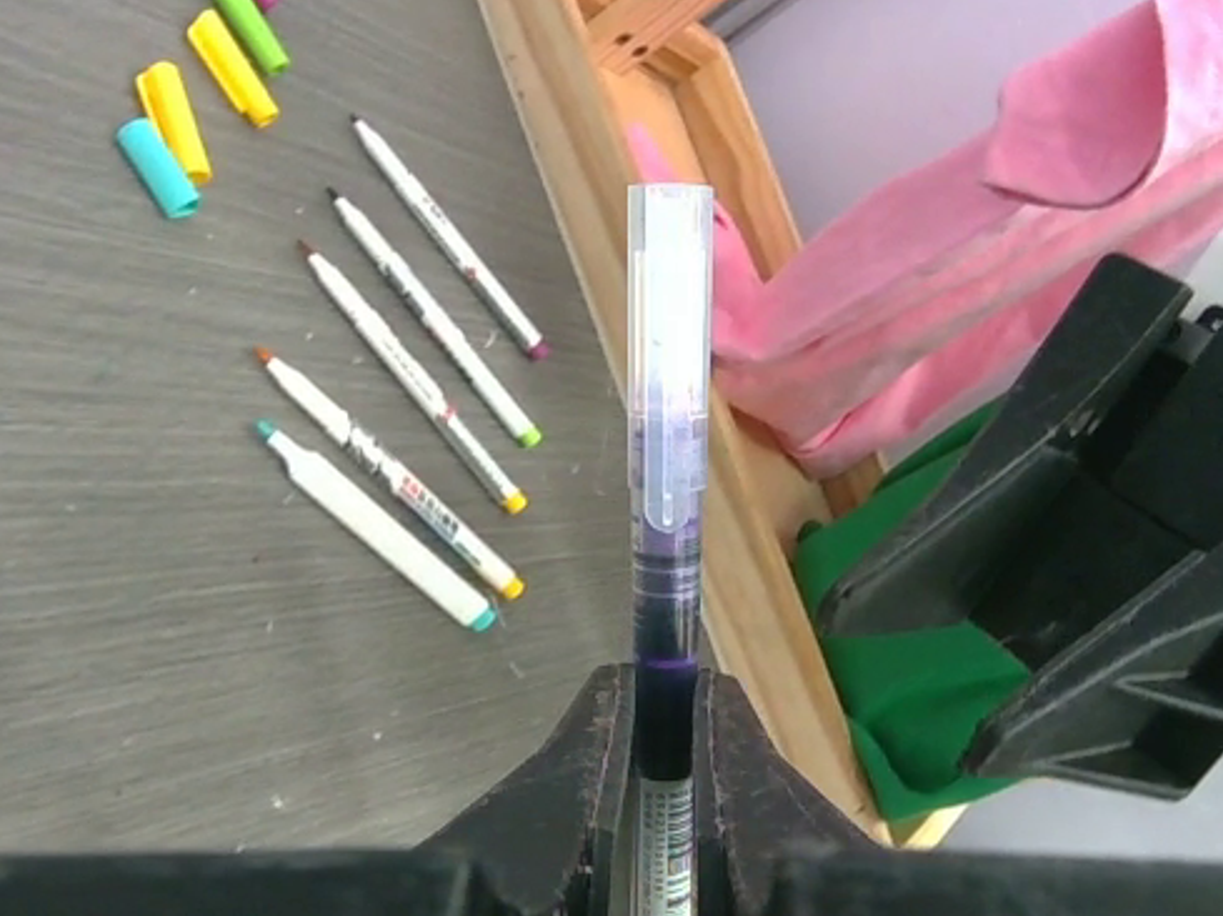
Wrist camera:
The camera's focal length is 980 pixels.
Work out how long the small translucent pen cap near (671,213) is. Roughly 44 mm at its longest.
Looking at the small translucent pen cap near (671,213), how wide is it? roughly 10 mm
